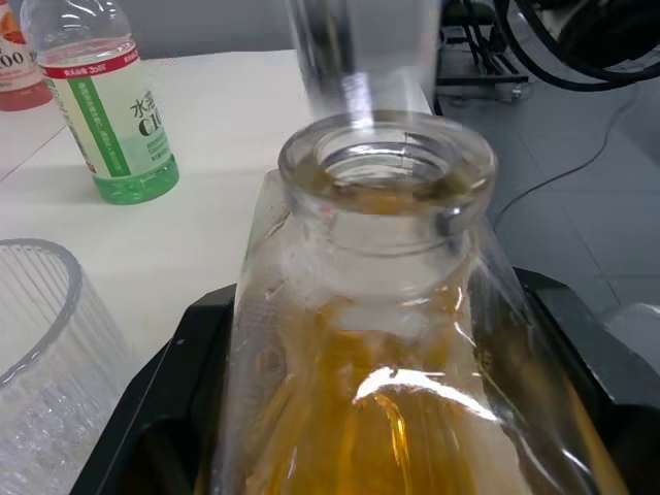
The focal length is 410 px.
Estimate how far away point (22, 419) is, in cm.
9.3
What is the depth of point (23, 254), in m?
0.127
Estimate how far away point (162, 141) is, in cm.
31.1
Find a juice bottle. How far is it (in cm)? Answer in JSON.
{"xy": [104, 104], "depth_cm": 26.8}
